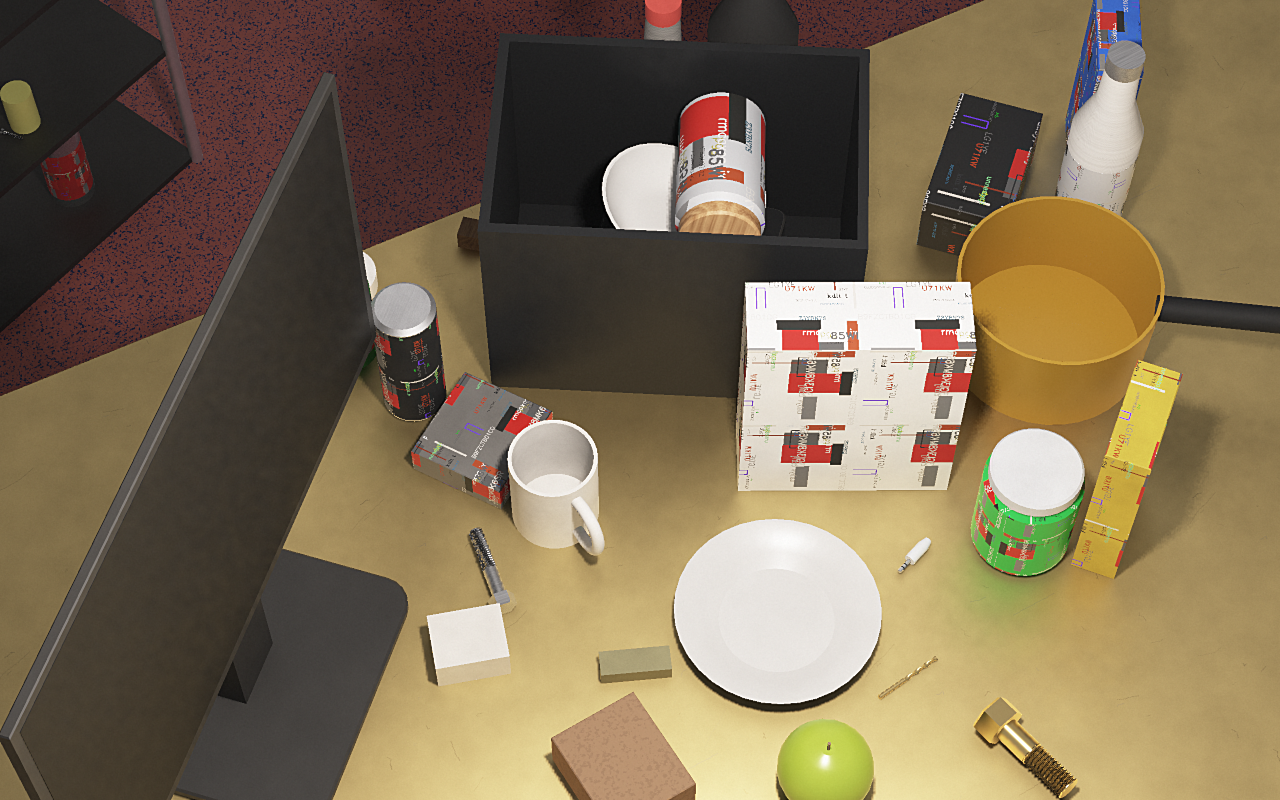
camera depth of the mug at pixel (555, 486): 201 centimetres
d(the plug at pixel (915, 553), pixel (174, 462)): 66 centimetres
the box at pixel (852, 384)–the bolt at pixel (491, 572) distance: 33 centimetres
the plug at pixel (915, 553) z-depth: 197 centimetres
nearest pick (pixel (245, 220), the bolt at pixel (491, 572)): the bolt at pixel (491, 572)
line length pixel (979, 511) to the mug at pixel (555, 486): 35 centimetres
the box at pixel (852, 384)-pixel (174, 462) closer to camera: pixel (174, 462)
